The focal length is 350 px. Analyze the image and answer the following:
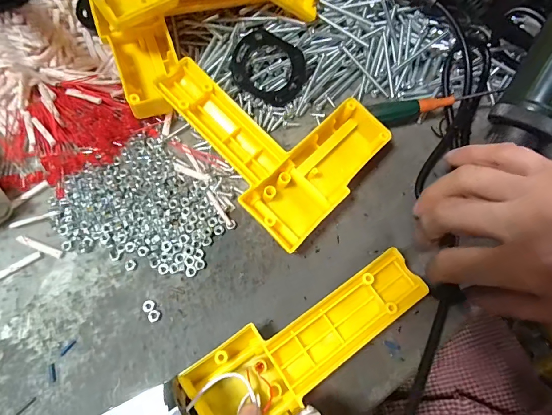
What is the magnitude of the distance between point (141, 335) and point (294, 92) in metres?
0.209

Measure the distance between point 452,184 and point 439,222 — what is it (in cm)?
2.3

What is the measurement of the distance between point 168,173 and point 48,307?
0.114 meters

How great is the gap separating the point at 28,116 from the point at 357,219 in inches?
10.10

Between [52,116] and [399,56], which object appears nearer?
[52,116]

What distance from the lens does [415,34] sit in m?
0.289

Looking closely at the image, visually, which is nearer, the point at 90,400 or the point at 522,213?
the point at 522,213

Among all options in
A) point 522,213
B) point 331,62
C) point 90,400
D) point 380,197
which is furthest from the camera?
point 331,62

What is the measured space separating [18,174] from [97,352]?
14.0 centimetres

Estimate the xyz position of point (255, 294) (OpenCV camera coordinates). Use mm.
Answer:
(-13, 57, 233)

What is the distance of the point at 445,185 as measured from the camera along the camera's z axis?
200 mm

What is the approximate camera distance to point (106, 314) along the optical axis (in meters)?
0.226

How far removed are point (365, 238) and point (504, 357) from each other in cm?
24.3

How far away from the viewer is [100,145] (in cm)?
26.0

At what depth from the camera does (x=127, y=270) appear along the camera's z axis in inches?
9.25

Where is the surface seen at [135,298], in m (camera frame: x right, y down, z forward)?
(-0.090, 0.059, 0.230)

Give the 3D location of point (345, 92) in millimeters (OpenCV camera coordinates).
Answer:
(59, -97, 294)

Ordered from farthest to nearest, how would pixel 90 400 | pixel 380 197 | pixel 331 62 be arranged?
pixel 331 62 > pixel 380 197 > pixel 90 400

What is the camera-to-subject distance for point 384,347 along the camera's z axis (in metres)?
0.221

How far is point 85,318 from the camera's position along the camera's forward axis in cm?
22.5

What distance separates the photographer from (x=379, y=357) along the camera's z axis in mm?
220

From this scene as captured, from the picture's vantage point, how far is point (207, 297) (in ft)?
0.760

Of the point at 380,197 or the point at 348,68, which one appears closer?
the point at 380,197
